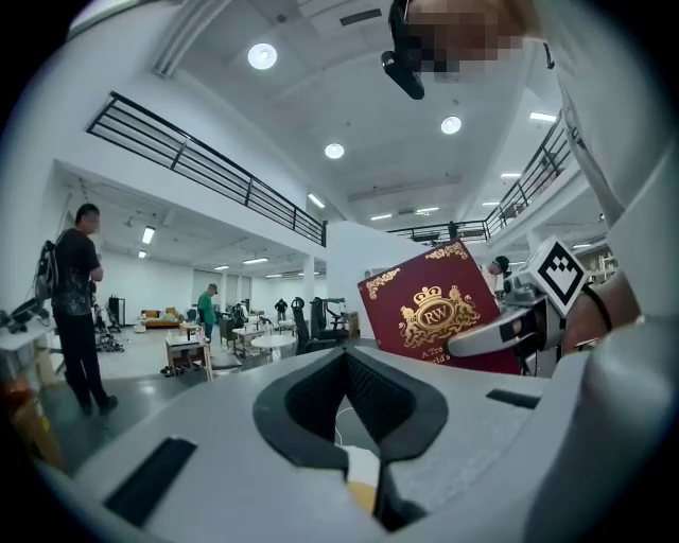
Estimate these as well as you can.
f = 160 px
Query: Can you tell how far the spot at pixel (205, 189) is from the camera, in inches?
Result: Roughly 77.0 inches.
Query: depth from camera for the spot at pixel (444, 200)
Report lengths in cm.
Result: Close to 721.4 centimetres.
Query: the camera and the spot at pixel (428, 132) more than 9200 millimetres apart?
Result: No
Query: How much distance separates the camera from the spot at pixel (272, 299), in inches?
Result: The camera is 322.1 inches from the spot at pixel (272, 299).
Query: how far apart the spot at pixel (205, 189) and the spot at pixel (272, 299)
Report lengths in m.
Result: Somewhere around 7.035 metres.
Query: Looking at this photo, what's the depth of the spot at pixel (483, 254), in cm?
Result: Somewhere near 476.5 centimetres.
